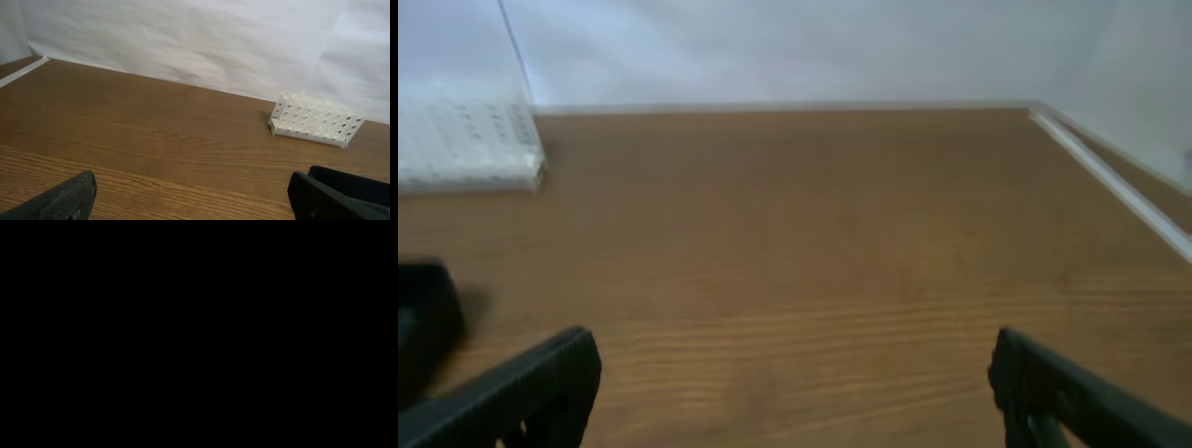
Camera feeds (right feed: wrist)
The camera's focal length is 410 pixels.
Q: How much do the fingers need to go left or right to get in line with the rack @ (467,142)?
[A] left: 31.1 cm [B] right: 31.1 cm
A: A
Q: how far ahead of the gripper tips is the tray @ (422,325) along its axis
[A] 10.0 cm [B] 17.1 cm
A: A
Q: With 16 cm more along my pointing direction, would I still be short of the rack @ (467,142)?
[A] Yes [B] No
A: A
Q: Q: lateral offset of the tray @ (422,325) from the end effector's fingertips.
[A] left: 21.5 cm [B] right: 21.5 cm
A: A
